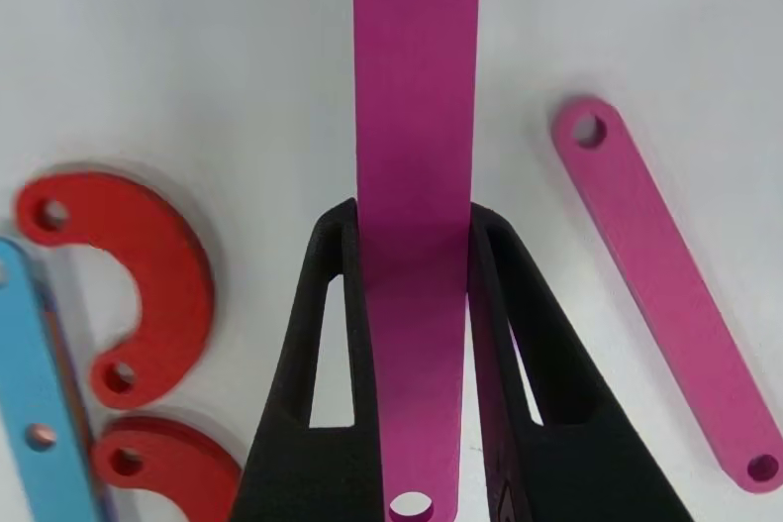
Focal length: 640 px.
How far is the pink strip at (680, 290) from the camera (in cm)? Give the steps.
Real span ≈ 1.8 cm
Endpoints: (642, 311), (702, 280)
Span in the image = √((702 - 642)² + (311 - 280)²) = 68 px
Distance from the camera = focal length · real span / span in the image = 640 · 1.8 / 68 = 16.9 cm
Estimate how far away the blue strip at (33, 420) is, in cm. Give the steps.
Real span ≈ 2.1 cm
Endpoints: (5, 430), (71, 409)
Span in the image = √((71 - 5)² + (430 - 409)²) = 69 px
Distance from the camera = focal length · real span / span in the image = 640 · 2.1 / 69 = 19.5 cm
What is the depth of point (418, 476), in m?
0.140
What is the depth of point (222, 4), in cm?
17.1
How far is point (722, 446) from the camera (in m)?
0.185
